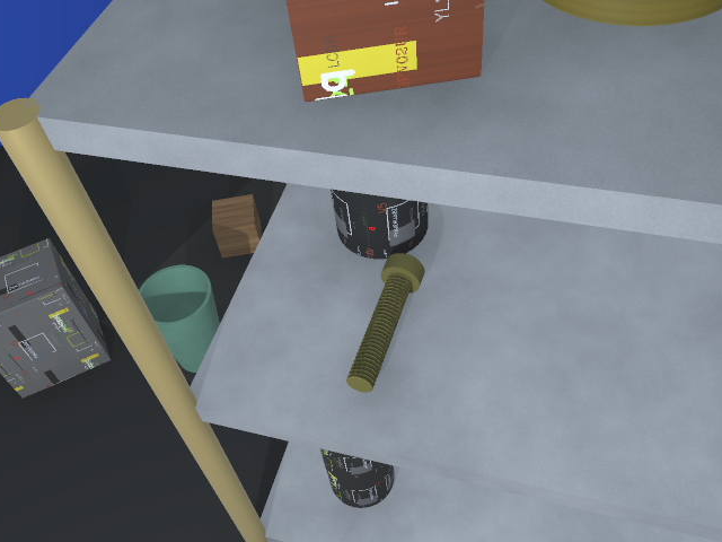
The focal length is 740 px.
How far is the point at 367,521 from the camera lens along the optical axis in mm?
586

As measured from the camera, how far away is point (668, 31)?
25.5 cm

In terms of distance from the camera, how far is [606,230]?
477mm

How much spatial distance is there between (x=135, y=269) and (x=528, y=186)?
2.131ft

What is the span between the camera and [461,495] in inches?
23.32

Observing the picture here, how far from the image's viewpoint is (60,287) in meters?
0.634

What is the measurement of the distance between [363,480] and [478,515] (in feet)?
0.340

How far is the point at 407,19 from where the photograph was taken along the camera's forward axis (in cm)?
22.8

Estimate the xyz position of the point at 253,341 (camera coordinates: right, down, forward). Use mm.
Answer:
(-65, 43, 447)

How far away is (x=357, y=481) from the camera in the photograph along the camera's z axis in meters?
0.548

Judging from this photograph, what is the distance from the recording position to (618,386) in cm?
40.6

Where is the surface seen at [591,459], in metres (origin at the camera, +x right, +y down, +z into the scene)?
(0.119, 0.097, 0.382)

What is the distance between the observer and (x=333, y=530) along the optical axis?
0.584 meters

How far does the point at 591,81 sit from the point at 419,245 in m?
0.248

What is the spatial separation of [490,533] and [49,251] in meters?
0.450

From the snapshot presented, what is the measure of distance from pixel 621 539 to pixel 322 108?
0.458 meters

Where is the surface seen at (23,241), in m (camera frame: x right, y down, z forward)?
(-0.387, -0.034, 0.840)

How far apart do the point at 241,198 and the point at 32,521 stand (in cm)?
36.7
